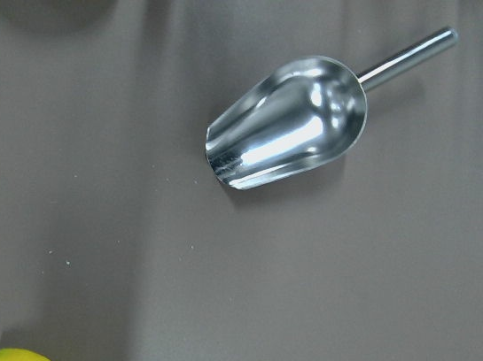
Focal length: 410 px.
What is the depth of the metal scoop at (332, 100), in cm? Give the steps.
Real size ≈ 25.0 cm
Endpoints: (209, 162), (456, 38)
Size in pixels = √((456 − 209)² + (162 − 38)²) = 276 px
Depth = focal length × real size / size in pixels = 410 × 25.0 / 276 = 37.1 cm
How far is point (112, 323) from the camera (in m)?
0.39
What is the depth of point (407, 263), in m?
0.40
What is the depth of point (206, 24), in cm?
40.9
